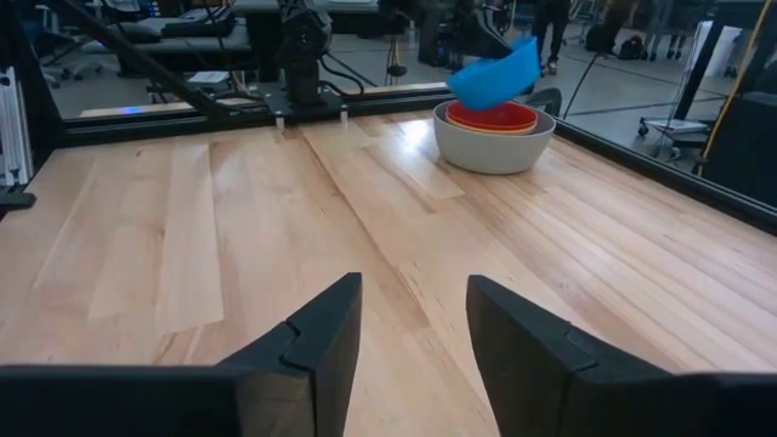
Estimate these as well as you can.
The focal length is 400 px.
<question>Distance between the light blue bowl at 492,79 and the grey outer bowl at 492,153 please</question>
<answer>0.089 meters</answer>
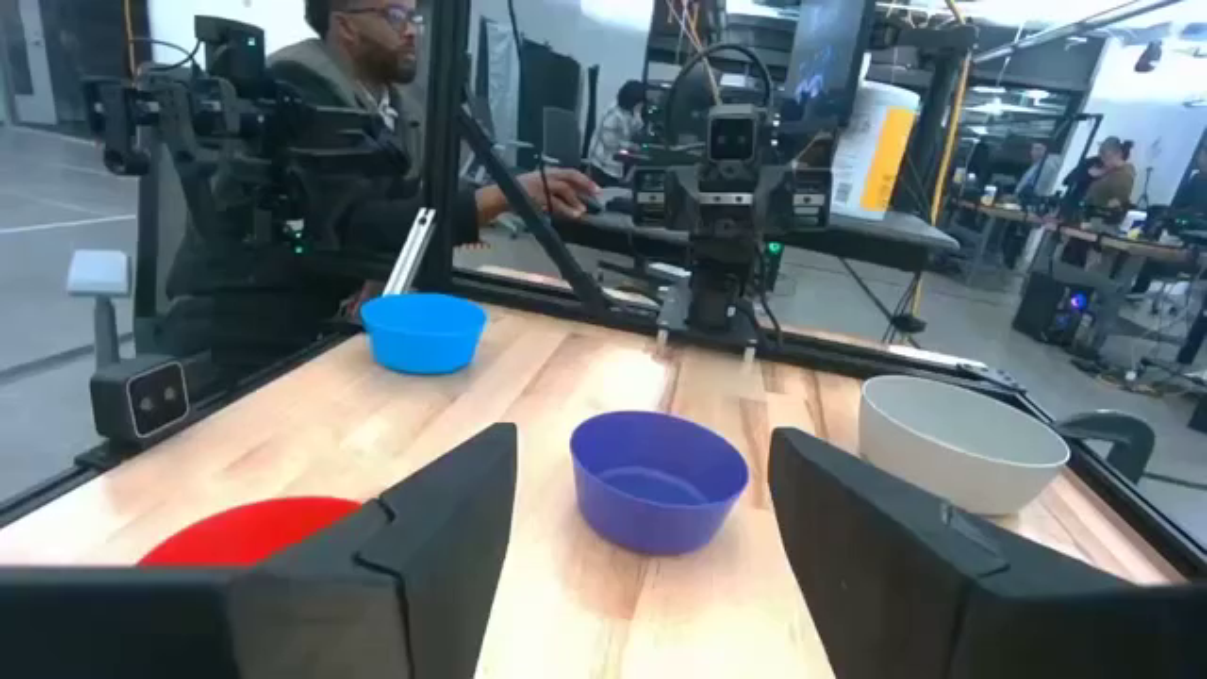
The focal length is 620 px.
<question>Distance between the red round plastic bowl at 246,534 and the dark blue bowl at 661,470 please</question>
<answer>0.272 meters</answer>
